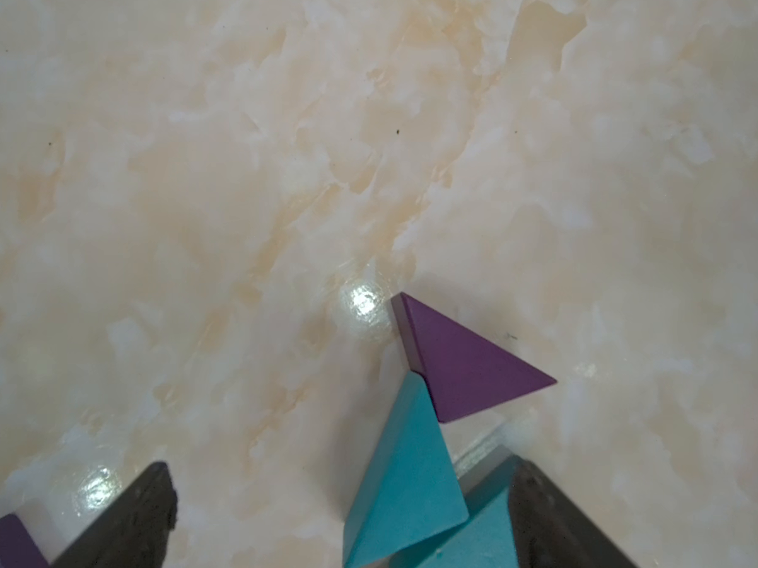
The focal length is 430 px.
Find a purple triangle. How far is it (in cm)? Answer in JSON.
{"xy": [478, 377], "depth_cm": 13.8}
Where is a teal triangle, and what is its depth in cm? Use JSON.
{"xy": [407, 505], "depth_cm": 13.0}
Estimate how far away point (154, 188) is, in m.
0.176
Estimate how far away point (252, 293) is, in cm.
16.9
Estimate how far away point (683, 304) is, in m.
0.172
